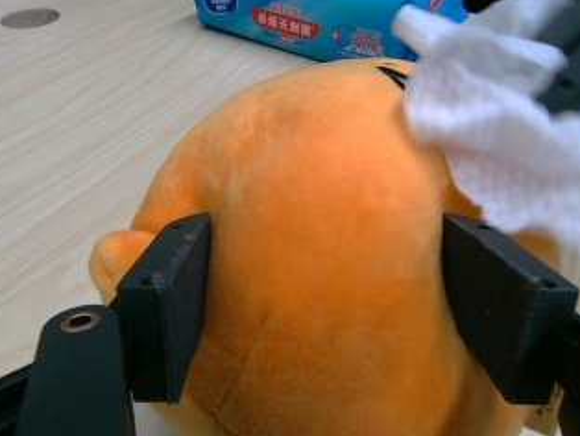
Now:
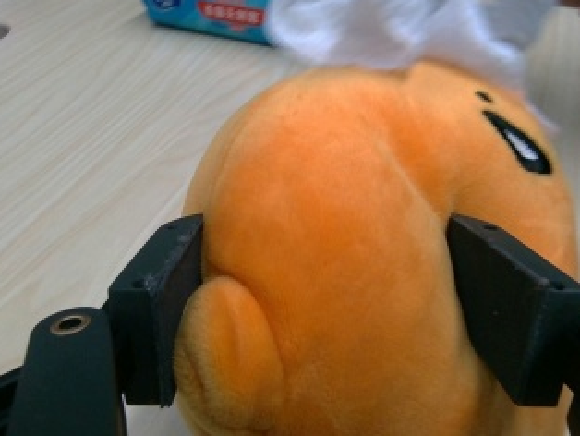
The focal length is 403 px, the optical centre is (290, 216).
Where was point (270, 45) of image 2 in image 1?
[318, 59]
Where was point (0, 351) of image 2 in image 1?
[22, 333]
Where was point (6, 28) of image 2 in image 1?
[57, 13]
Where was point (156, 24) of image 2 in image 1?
[204, 27]
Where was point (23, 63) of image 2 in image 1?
[70, 48]
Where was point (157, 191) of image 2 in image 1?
hidden
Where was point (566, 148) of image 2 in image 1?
out of view
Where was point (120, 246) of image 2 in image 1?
hidden
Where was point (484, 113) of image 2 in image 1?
hidden
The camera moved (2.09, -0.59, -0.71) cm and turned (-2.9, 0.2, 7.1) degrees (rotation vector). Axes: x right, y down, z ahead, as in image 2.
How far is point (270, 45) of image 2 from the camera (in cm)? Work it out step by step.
In image 1: (318, 59)
Lens distortion: small
Without the rotation = (318, 59) rotated by (2.9, -0.2, -7.1) degrees = (296, 33)
Disparity in x = 296 - 270 = 26 px
Pixels from centre = 296 - 290 = 6 px
Depth = (focal length * move right - pixels from centre * move ahead) / disparity = (403 * 2.09 - 6 * (-0.71)) / 26 = (842.27 - (-4.26)) / 26 = 846.53 / 26 = 32.6 cm
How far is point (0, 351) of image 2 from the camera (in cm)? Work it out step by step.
In image 1: (22, 333)
Lens distortion: small
Without the rotation = (22, 333) rotated by (2.9, -0.2, -7.1) degrees = (39, 343)
Disparity in x = 39 - 0 = 39 px
Pixels from centre = 39 - 290 = -251 px
Depth = (focal length * move right - pixels from centre * move ahead) / disparity = (403 * 2.09 - (-251) * (-0.71)) / 39 = (842.27 - 178.21) / 39 = 664.06 / 39 = 17.0 cm
